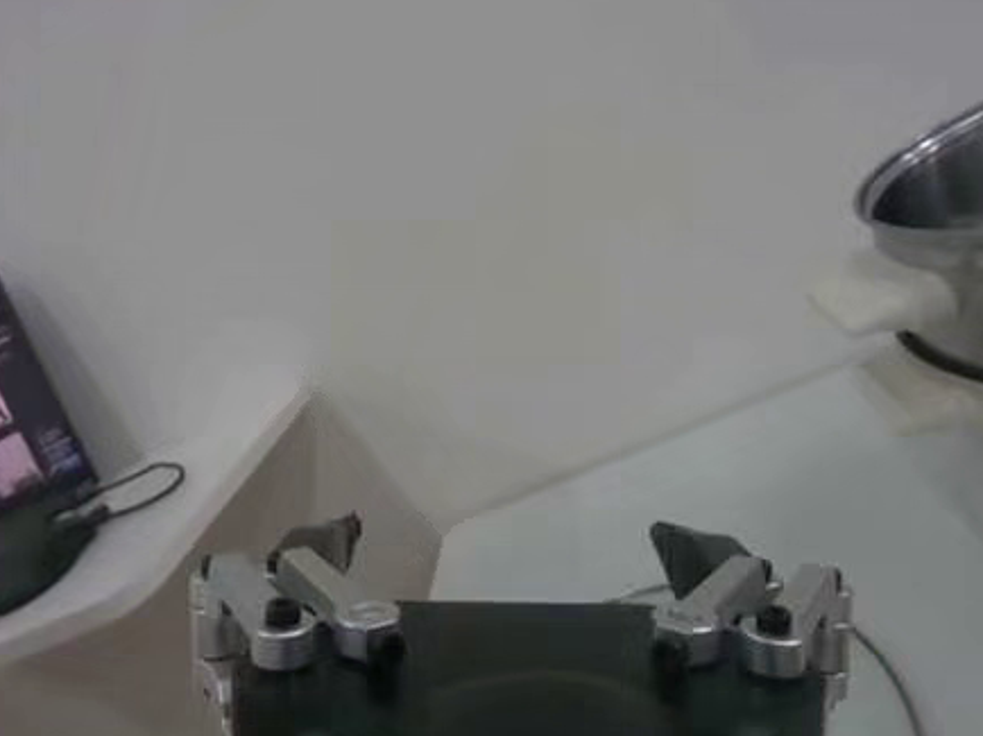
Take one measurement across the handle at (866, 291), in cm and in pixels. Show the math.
Actual size ≈ 6.3 cm
Edge pixels: (809, 298), (944, 283)
Size in pixels = √((944 - 809)² + (298 - 283)²) = 136 px
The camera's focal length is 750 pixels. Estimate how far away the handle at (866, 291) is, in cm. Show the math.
Distance from the camera = focal length · actual size / size in pixels = 750 · 6.3 / 136 = 34.7 cm
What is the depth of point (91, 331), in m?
0.787
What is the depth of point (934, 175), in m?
0.456
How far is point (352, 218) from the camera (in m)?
0.717
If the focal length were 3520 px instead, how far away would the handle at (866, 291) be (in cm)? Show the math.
Distance from the camera = focal length · actual size / size in pixels = 3520 · 6.3 / 136 = 163.1 cm
